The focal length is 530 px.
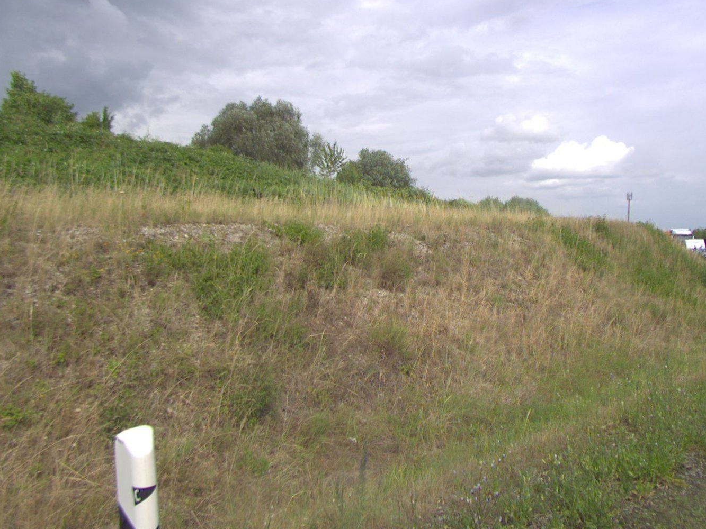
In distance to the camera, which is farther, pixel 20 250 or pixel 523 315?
pixel 523 315

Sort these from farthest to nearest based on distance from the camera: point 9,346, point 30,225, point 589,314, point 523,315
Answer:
1. point 589,314
2. point 523,315
3. point 30,225
4. point 9,346

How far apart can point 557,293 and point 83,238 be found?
8.90 meters

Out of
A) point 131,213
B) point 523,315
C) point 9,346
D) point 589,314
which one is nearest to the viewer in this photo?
point 9,346

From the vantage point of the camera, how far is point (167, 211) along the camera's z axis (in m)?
8.09

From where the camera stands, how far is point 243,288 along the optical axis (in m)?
6.51

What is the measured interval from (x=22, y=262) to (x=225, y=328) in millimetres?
2259

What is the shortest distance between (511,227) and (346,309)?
8.06 metres

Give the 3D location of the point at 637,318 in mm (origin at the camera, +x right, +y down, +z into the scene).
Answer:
(6364, 1151, 11538)

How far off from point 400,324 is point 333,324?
0.89m

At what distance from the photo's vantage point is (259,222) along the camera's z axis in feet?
28.3

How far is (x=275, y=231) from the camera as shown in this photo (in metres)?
8.32

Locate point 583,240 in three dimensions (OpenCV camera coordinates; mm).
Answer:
(7471, -742, 16750)

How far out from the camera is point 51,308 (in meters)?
5.32

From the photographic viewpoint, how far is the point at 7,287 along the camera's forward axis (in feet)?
17.9

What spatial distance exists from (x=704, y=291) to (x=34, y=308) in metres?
19.0

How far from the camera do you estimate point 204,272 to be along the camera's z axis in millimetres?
6544

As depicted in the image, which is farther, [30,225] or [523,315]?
[523,315]

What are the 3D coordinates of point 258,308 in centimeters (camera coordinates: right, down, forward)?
(-113, 51, 636)

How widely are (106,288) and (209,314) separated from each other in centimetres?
112

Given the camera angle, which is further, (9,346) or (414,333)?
(414,333)

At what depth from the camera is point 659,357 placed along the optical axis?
30.3 feet

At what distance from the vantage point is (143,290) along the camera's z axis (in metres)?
6.14
